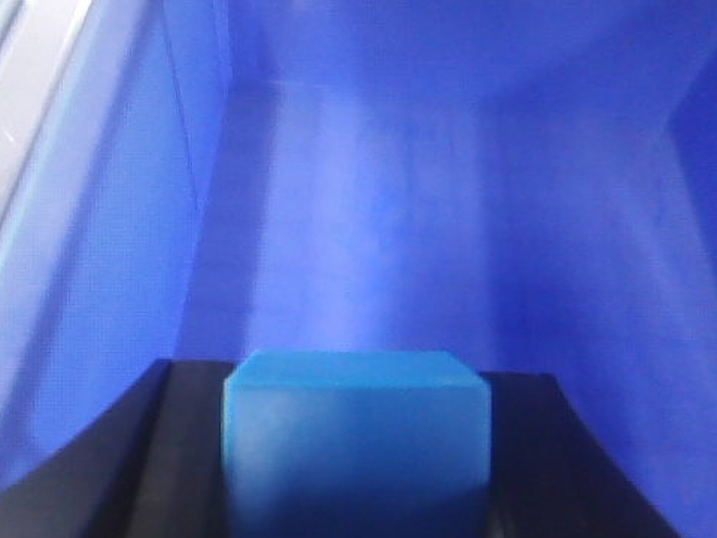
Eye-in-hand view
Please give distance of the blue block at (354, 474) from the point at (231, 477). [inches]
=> about 0.6 in
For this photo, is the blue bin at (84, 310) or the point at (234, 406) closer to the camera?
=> the point at (234, 406)
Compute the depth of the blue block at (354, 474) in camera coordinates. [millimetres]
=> about 93 mm
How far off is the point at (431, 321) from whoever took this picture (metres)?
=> about 0.414 m
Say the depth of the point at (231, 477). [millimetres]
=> about 92 mm
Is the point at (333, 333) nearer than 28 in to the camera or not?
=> yes
